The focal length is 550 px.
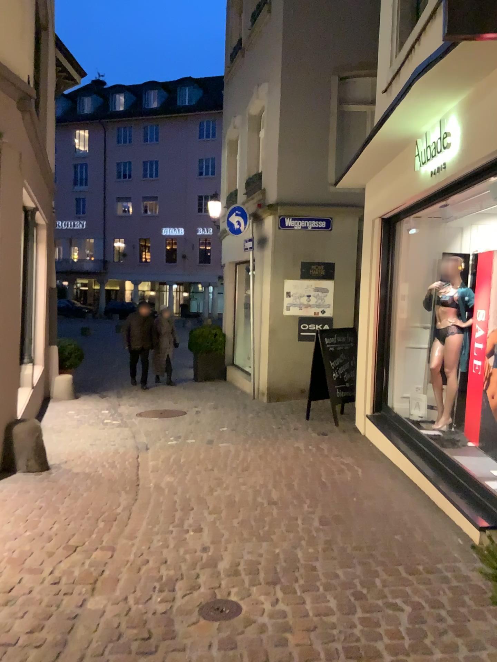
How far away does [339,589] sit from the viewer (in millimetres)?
2754

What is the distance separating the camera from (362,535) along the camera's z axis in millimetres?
3457

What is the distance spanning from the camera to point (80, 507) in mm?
3938

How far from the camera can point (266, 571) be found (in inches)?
117

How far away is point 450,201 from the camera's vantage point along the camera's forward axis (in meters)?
4.72

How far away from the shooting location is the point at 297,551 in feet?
10.6

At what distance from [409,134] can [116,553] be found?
3.67m

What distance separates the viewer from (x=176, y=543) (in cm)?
336

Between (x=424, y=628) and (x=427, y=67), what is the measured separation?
2873 millimetres

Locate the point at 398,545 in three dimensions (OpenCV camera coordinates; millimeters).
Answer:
(900, 1323, 3287)

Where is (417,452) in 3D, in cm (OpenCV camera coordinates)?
(153, 117, 499)

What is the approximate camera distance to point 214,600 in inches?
105

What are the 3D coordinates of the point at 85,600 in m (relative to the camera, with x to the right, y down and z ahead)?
(-0.78, 1.33, 2.65)

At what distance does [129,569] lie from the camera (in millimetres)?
3002
